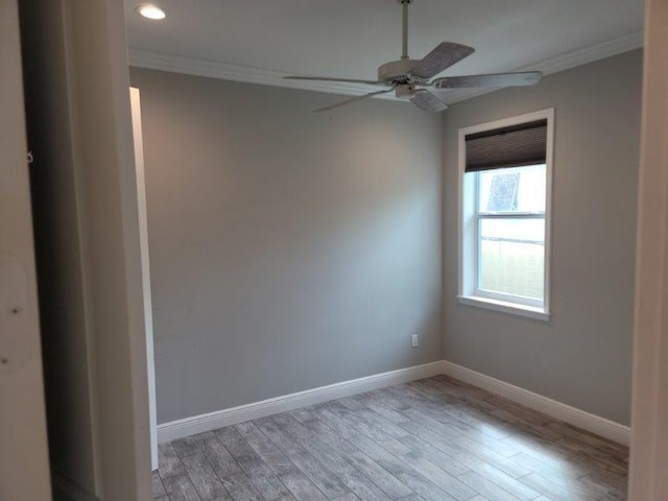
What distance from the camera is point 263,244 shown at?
3527 mm

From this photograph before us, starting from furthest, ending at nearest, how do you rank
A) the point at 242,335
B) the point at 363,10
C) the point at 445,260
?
the point at 445,260 > the point at 242,335 > the point at 363,10

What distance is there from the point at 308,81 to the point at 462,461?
297cm

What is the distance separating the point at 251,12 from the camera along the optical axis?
2.42 m

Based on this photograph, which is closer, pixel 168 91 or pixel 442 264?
pixel 168 91

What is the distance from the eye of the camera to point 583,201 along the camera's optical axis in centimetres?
323

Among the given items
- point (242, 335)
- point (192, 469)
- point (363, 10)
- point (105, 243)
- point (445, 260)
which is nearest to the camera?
point (105, 243)

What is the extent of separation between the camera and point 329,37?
9.10 ft

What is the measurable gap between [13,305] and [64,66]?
241 mm

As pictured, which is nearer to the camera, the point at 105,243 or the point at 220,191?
the point at 105,243

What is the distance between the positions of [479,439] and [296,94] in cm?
298

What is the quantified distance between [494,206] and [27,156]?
407 cm

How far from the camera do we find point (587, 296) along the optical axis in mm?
3254

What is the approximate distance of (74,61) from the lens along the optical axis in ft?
1.45

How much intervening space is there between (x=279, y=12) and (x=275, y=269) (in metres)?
1.88

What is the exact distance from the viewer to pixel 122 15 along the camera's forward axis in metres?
0.46

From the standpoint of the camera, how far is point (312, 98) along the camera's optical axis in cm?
368

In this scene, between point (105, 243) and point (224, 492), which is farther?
point (224, 492)

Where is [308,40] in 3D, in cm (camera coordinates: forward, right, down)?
(282, -16, -134)

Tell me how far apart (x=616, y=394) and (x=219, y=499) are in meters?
2.72

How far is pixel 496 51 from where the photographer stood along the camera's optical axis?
310cm

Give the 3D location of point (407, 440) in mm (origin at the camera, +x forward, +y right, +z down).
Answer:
(3195, 529, 1370)

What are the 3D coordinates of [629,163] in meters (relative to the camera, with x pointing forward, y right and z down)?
(2.94, 1.96, -0.58)
